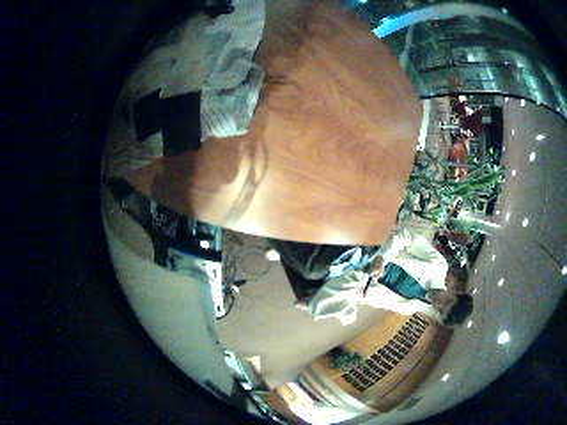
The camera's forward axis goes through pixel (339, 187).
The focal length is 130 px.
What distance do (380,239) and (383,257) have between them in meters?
0.323

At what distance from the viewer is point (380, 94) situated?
29.6 centimetres

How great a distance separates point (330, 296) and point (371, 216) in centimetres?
41.0

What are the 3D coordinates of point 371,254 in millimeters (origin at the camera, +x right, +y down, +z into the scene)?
(163, 352, 644)

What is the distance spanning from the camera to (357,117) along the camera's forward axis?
26.6 cm

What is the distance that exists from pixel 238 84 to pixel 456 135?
202.28 inches

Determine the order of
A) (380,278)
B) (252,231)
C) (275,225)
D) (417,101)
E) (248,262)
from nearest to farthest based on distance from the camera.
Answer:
1. (252,231)
2. (275,225)
3. (417,101)
4. (380,278)
5. (248,262)

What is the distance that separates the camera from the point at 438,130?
2770mm

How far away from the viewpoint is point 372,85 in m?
0.277

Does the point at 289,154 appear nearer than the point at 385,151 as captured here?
Yes

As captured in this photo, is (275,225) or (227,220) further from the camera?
(275,225)

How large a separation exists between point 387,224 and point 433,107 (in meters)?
3.740

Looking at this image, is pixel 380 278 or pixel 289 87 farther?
pixel 380 278

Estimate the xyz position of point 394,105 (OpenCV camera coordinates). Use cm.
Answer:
(16.0, -24.2, 33.9)

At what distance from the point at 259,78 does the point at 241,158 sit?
0.359 feet

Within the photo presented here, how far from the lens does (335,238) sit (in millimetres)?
291

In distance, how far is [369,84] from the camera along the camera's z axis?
0.270 m

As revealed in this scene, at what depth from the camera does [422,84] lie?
78.9cm

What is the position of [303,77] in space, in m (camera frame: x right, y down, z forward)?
(-0.062, -0.189, 0.182)

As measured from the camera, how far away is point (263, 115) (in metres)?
0.163

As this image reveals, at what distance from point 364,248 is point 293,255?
34.2cm

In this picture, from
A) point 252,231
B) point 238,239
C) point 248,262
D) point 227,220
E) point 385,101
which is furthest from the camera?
point 248,262

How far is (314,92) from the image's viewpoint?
7.91 inches
